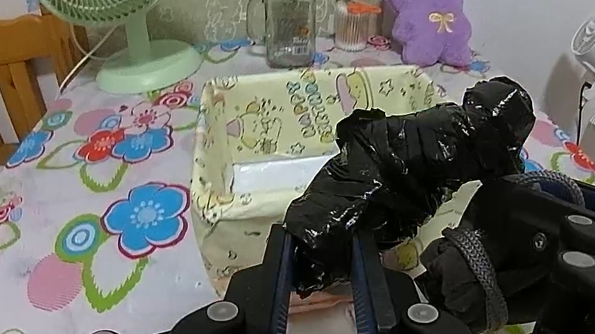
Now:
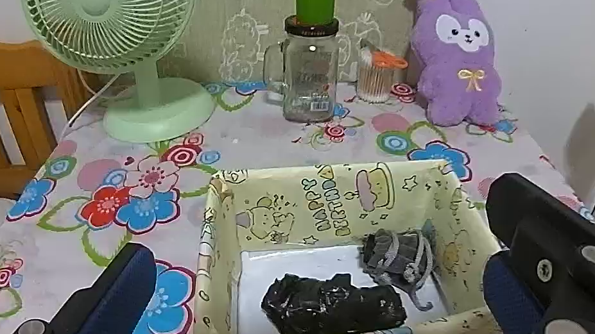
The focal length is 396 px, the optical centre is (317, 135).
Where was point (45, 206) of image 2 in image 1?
[43, 152]
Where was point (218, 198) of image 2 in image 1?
[210, 100]
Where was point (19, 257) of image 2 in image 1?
[18, 195]
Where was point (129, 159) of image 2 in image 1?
[123, 107]
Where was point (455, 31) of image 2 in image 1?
out of view
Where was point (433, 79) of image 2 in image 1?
[406, 24]
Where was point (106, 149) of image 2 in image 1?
[100, 101]
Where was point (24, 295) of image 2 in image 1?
[23, 226]
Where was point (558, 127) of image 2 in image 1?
[533, 77]
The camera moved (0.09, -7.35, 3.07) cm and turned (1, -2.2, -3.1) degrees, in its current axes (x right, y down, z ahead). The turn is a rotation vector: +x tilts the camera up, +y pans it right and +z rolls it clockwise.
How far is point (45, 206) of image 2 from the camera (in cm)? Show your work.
In image 1: (43, 152)
Lens distortion: too large to triangulate
Estimated depth ≈ 37.7 cm
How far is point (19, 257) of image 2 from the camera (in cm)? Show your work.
In image 1: (18, 195)
Lens distortion: too large to triangulate
Estimated depth ≈ 31.0 cm
